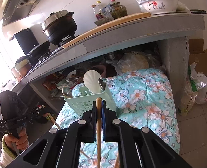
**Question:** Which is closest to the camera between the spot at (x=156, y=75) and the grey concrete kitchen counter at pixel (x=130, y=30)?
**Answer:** the grey concrete kitchen counter at pixel (x=130, y=30)

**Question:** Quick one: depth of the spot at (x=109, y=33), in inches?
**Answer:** 13.2 inches

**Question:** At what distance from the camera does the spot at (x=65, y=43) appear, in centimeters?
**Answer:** 65.8 centimeters

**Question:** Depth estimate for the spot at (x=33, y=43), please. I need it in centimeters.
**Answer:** 100.0 centimeters

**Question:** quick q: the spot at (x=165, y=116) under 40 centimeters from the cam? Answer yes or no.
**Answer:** yes

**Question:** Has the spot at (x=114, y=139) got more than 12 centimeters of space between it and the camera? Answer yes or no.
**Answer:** no

